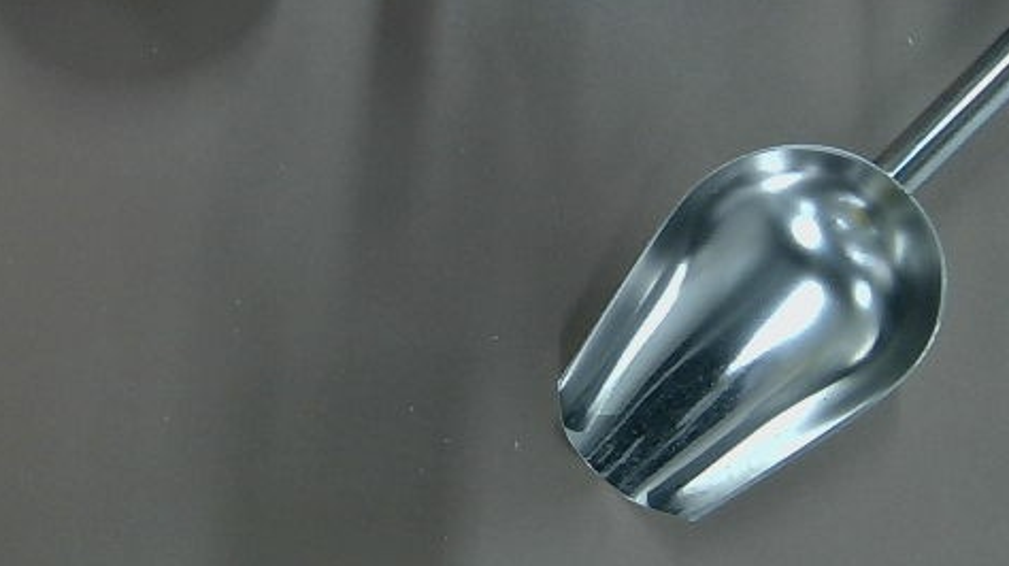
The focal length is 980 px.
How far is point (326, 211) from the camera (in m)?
0.404
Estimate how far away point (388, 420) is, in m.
0.389
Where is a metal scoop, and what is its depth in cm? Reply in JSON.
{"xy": [778, 307], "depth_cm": 35.7}
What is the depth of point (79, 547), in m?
0.392
